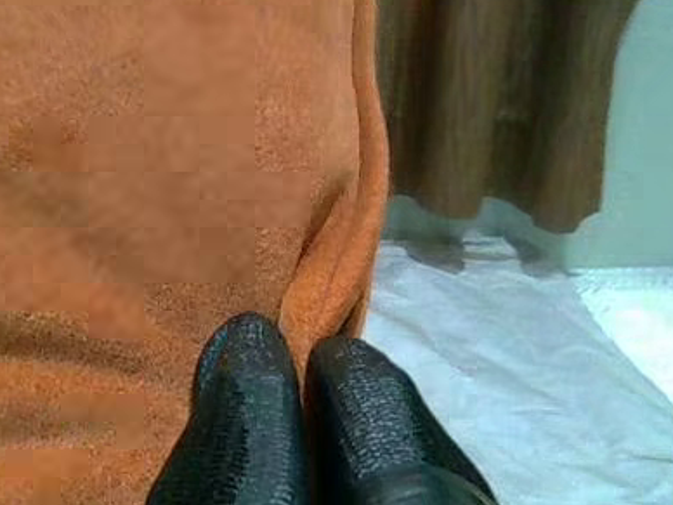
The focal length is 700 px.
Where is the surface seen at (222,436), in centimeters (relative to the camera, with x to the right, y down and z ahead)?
(-1.1, 1.8, 6.7)

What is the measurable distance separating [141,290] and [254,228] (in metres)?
0.02

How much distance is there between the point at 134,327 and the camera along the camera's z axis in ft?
0.35

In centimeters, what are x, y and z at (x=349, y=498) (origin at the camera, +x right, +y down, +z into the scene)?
(0.1, 2.3, 6.5)

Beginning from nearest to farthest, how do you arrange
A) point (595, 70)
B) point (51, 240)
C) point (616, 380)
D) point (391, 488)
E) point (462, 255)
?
point (391, 488), point (51, 240), point (616, 380), point (595, 70), point (462, 255)

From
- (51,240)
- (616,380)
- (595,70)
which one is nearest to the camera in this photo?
(51,240)

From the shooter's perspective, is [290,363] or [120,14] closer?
[290,363]

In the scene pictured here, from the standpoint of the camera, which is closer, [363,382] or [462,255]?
[363,382]

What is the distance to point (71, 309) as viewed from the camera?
103 millimetres

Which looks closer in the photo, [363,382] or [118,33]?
[363,382]

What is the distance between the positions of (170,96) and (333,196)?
0.104 ft

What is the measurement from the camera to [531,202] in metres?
0.99

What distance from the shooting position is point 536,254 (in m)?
1.08

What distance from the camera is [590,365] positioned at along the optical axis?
814mm

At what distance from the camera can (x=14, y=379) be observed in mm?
98

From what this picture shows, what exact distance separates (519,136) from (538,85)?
0.221ft

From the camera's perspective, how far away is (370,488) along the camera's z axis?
0.209ft

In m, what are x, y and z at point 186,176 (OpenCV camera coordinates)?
(-0.024, -0.012, 0.113)

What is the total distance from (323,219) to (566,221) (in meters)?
0.91

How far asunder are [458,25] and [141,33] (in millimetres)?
839

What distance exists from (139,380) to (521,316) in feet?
2.79

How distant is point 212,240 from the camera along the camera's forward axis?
111mm

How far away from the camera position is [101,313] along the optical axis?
105 mm
